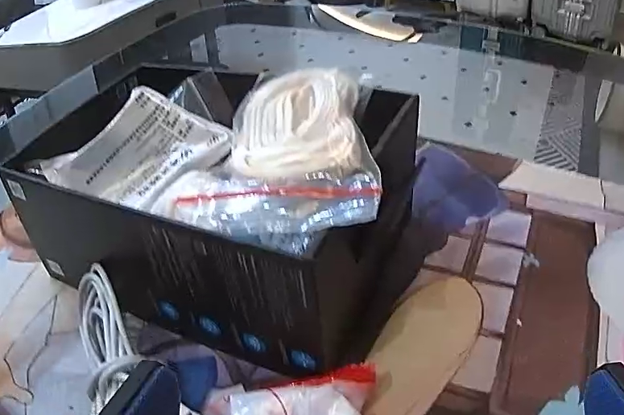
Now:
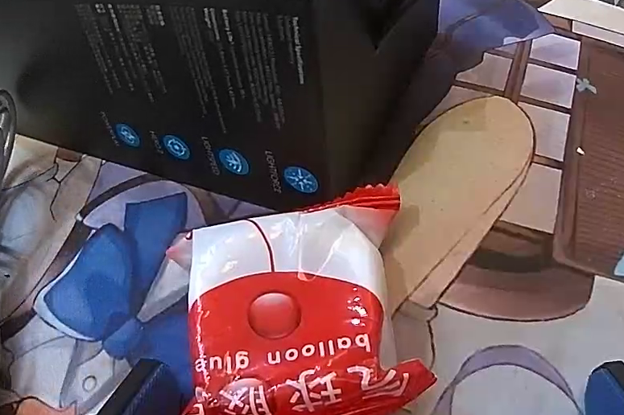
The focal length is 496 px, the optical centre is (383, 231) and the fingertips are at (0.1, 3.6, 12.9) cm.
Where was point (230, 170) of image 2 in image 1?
[251, 347]
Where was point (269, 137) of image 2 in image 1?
[281, 332]
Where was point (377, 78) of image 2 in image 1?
[359, 280]
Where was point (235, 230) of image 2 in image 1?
[262, 399]
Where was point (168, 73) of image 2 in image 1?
[207, 282]
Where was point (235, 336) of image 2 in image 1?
out of view
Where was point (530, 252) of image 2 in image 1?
[472, 407]
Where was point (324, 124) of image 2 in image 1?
[320, 325]
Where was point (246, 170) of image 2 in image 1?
[263, 349]
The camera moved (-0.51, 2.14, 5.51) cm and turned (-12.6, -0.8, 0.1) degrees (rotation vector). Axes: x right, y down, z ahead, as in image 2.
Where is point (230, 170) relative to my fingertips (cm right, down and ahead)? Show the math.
Match in image 1: (251, 347)
Lens distortion: too large to triangulate
Depth by eye: about 13.8 cm
Right of the camera = (x - centre x) * depth / focal length = (230 - 383) * 13.8 / 496 = -4.3 cm
Down from the camera = (y - centre y) * depth / focal length = (170 - 231) * 13.8 / 496 = -1.7 cm
Offset = (right, down, depth) - fingertips = (-4.3, -1.7, 13.8) - (0.1, 3.6, 12.9) = (-4.4, -5.3, 0.9) cm
Between the fingers? no
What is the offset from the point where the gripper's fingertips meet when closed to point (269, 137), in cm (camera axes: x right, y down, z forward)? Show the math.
Match in image 1: (281, 332)
Lens distortion: too large to triangulate
Depth by eye: about 12.0 cm
Right of the camera = (x - centre x) * depth / focal length = (269 - 383) * 12.0 / 496 = -2.8 cm
Down from the camera = (y - centre y) * depth / focal length = (137 - 231) * 12.0 / 496 = -2.3 cm
Offset = (right, down, depth) - fingertips = (-2.8, -2.3, 12.0) - (0.1, 3.6, 12.9) = (-2.9, -5.9, -0.9) cm
Between the fingers? no
